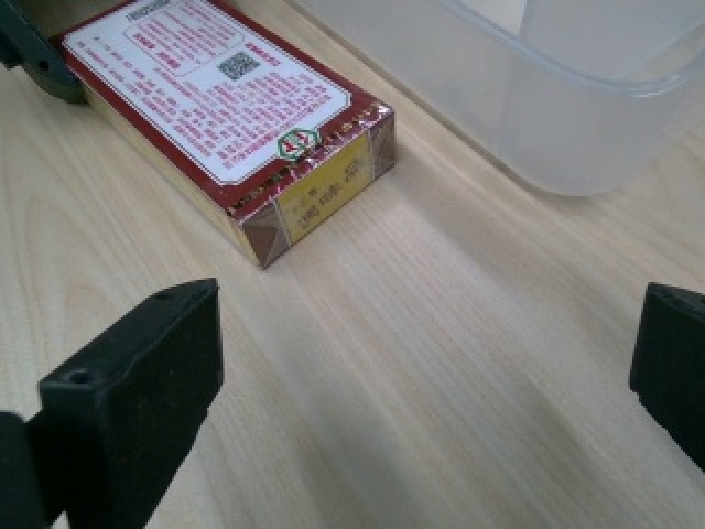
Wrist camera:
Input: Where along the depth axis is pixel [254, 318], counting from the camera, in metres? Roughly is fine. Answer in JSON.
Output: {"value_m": 0.14}
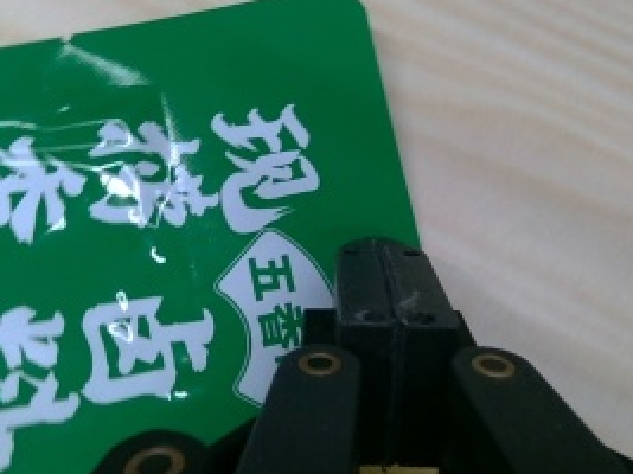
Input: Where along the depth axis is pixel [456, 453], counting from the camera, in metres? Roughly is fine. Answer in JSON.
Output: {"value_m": 0.07}
